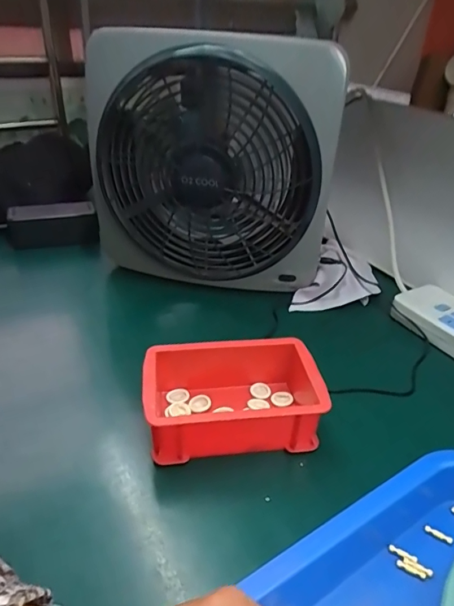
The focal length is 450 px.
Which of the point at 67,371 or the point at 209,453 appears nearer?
the point at 209,453

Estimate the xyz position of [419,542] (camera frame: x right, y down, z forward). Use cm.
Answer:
(13.7, 17.0, 31.7)

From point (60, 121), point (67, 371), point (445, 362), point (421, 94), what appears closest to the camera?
point (445, 362)

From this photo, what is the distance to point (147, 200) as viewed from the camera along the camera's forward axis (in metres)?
0.599

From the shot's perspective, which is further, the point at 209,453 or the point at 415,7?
the point at 415,7

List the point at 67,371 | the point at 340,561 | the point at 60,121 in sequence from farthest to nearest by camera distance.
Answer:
the point at 60,121 → the point at 67,371 → the point at 340,561

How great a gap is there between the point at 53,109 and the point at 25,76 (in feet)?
0.566

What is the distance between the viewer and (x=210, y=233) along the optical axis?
58.4 cm

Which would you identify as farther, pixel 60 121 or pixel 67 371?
pixel 60 121

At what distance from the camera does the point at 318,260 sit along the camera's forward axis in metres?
0.577

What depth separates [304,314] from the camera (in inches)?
22.45

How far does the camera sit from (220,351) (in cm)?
42.1

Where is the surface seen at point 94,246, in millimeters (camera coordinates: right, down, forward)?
(-210, -89, 708)

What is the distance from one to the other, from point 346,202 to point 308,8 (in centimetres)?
154.4

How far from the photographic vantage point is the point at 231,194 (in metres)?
0.535

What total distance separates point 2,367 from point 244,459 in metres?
0.619

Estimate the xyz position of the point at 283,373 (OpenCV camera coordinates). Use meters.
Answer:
(0.056, 0.070, 0.441)

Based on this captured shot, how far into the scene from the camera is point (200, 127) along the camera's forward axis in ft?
1.727

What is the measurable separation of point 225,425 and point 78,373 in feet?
1.911

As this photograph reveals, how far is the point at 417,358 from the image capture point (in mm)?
504

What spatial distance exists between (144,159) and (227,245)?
0.149 metres

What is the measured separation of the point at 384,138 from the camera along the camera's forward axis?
2.036ft

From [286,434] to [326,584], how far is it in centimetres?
11.0
